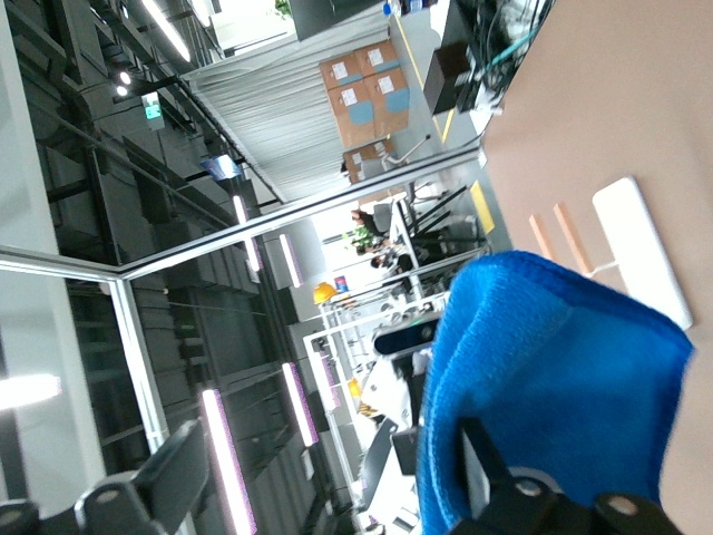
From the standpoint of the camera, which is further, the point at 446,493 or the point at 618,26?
the point at 618,26

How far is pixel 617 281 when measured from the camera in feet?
2.450

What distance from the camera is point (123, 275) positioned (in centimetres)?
121.8

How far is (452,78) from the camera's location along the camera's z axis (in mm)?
1014

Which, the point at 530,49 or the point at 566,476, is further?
the point at 530,49

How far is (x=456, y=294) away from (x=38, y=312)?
280.7 cm

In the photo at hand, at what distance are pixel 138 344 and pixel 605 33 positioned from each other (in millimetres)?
1269

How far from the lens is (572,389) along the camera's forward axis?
145mm

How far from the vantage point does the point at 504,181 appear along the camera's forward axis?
1.162 meters

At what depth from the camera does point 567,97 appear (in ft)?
2.441

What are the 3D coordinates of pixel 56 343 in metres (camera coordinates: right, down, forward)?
(-1.623, 0.399, 2.286)

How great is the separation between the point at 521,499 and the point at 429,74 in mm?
1191

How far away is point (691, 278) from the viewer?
1.932 ft

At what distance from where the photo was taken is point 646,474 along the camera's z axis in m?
0.144

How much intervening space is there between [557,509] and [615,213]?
709 mm

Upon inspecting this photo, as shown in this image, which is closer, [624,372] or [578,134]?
[624,372]

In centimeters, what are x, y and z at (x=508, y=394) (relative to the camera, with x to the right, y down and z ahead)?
(5.0, 4.1, 14.3)
